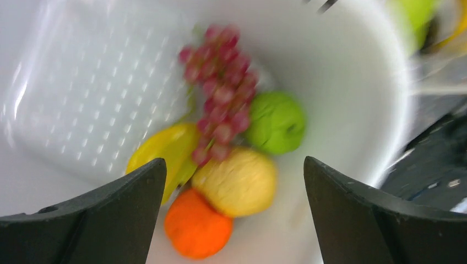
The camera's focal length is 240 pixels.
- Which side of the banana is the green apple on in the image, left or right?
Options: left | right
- right
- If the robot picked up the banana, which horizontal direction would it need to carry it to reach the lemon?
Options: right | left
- right
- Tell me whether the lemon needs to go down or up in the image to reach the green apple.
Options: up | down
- up
